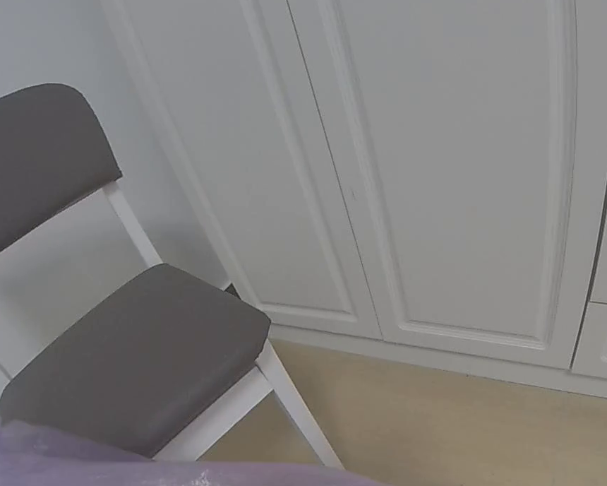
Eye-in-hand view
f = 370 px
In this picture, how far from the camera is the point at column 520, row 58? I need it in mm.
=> Roughly 376 mm
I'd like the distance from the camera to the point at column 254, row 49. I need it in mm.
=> Roughly 559 mm
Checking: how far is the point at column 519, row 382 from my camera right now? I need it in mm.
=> Roughly 640 mm
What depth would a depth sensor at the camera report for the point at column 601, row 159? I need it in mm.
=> Roughly 370 mm
